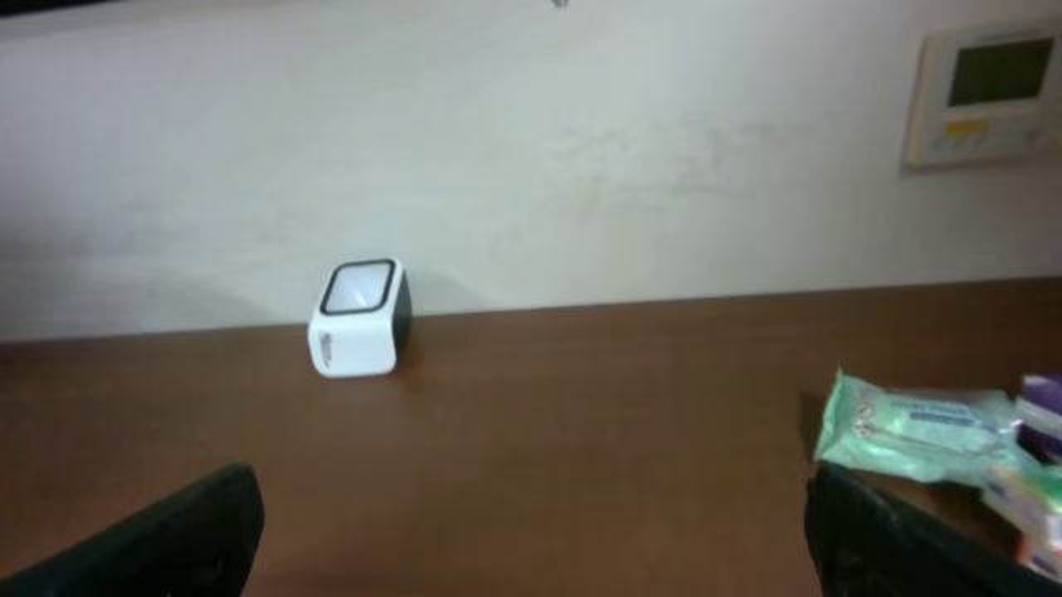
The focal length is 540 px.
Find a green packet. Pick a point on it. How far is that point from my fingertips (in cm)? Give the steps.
Where the fingertips would meet: pixel (525, 494), depth ≈ 9.5 cm
Green packet: pixel (926, 436), depth ≈ 34.8 cm
Ahead = object depth - fingertip depth = 34.8 - 9.5 = 25.3 cm
Right of the fingertips ≈ 26.2 cm
Down from the fingertips ≈ 5.7 cm
Straight-line distance = sqrt(ahead^2 + right^2 + down^2) = sqrt(25.3^2 + 26.2^2 + 5.7^2) = 36.9 cm
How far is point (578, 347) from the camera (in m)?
0.571
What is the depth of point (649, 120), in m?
0.565
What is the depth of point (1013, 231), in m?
0.571
